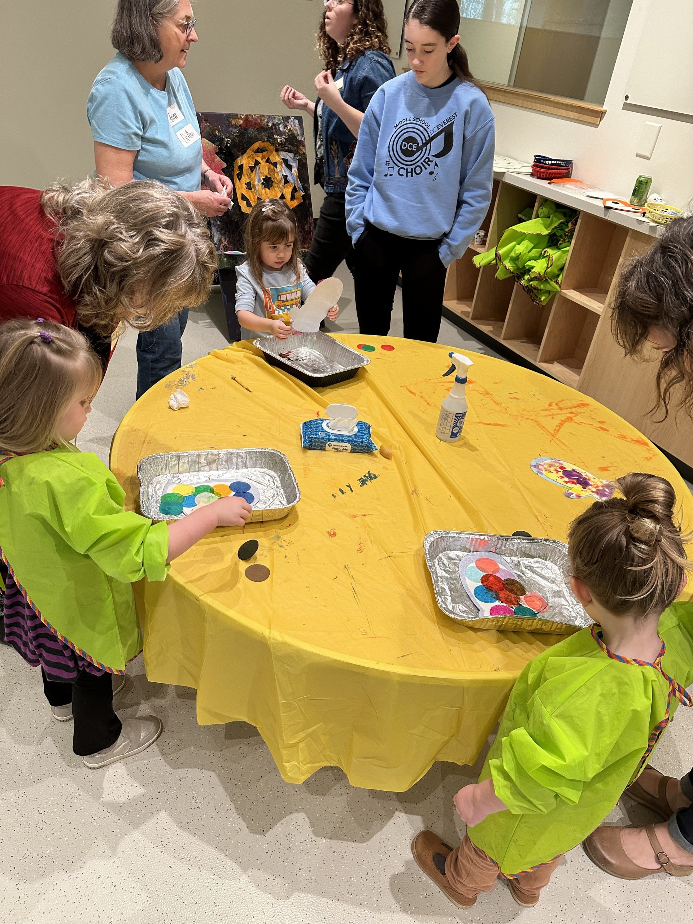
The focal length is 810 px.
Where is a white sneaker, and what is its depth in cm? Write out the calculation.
Position in the image: (127, 742)
Edges: (85, 766), (161, 721)
Apparent size = sqrt((161 - 85)^2 + (766 - 721)^2) = 88 px
Actual size: about 18.0 cm
Depth = focal length * actual size / apparent size = 810 * 18.0 / 88 = 165.7 cm
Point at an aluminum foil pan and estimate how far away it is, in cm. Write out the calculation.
Position in the image: (527, 567)
Edges: (425, 554), (589, 619)
Apparent size = sqrt((589 - 425)^2 + (619 - 554)^2) = 176 px
Actual size: about 32.0 cm
Depth = focal length * actual size / apparent size = 810 * 32.0 / 176 = 147.3 cm
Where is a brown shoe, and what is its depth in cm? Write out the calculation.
Position in the image: (436, 865)
Edges: (418, 833), (463, 907)
Apparent size = sqrt((463 - 418)^2 + (907 - 833)^2) = 87 px
Actual size: about 16.2 cm
Depth = focal length * actual size / apparent size = 810 * 16.2 / 87 = 150.8 cm
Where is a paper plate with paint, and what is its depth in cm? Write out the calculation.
Position in the image: (498, 587)
Edges: (460, 561), (538, 614)
Apparent size = sqrt((538 - 460)^2 + (614 - 561)^2) = 94 px
Actual size: about 16.6 cm
Depth = focal length * actual size / apparent size = 810 * 16.6 / 94 = 143.0 cm
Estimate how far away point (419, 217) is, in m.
2.363
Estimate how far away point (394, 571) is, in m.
1.432
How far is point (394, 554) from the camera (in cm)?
146.6
